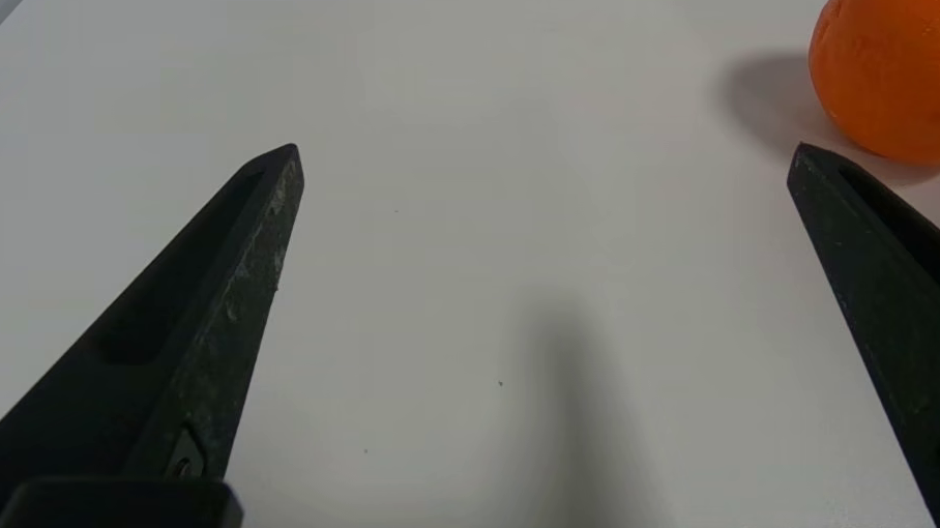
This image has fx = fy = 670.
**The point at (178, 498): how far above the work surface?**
Approximately 0.114 meters

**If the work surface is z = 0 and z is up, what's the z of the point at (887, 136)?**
Approximately 0.021 meters

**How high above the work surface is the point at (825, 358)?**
Approximately 0.000 meters

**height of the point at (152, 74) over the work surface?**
Approximately 0.000 meters

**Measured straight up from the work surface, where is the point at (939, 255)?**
Approximately 0.096 meters

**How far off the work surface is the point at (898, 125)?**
Approximately 0.026 meters

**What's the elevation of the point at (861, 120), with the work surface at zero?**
Approximately 0.022 meters

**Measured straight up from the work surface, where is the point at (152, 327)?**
Approximately 0.104 meters

